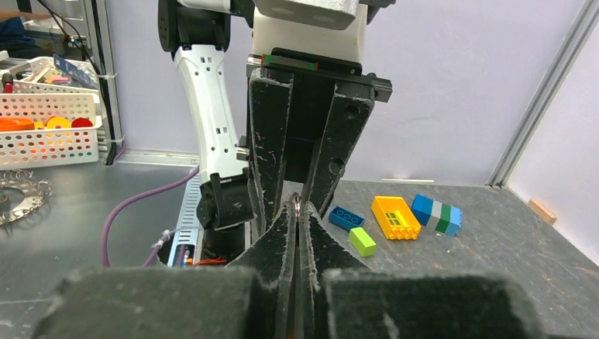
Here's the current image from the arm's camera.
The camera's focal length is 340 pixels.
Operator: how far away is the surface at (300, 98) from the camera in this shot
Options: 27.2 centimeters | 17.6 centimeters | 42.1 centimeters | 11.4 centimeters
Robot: 17.6 centimeters
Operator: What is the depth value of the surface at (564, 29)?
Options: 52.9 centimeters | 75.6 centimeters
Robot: 75.6 centimeters
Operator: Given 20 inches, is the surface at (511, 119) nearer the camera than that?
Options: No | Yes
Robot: No
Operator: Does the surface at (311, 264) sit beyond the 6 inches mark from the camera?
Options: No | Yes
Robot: No
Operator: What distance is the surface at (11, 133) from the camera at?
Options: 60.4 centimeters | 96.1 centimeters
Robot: 60.4 centimeters
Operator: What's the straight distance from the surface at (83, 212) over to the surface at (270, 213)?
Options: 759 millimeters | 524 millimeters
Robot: 524 millimeters
